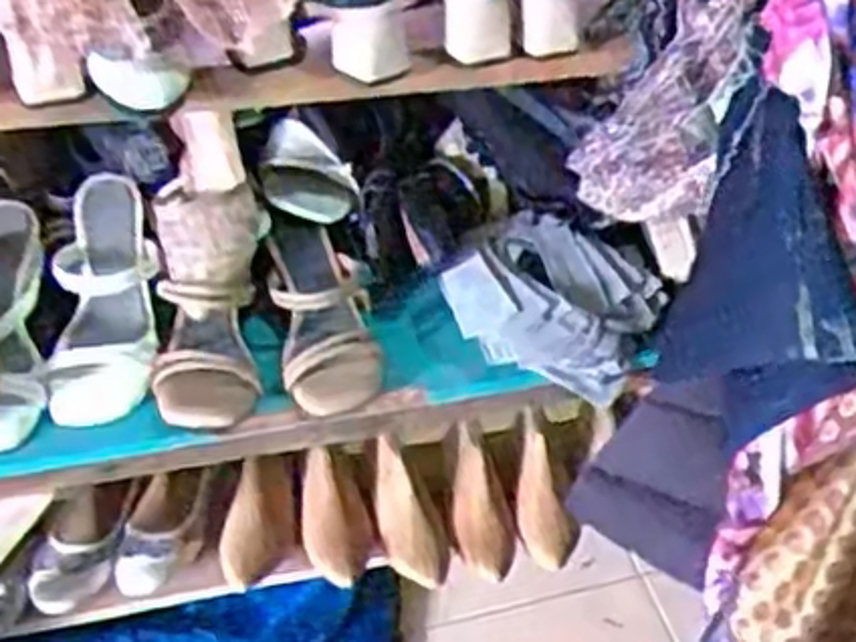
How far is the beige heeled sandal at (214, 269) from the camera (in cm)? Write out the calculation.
Opposite edges: (207, 110), (205, 429)
Physical size ≈ 27.8 cm
Size in the image = √((207 − 205)² + (429 − 110)²) = 319 px
Focal length ≈ 1210 px
Distance = focal length × physical size ÷ size in the image = 1210 × 27.8 ÷ 319 = 105.4 cm
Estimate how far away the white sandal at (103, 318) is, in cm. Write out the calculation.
Opposite edges: (103, 173), (102, 424)
Physical size ≈ 21.8 cm
Size in the image = √((103 − 102)² + (424 − 173)²) = 251 px
Distance = focal length × physical size ÷ size in the image = 1210 × 21.8 ÷ 251 = 105.1 cm
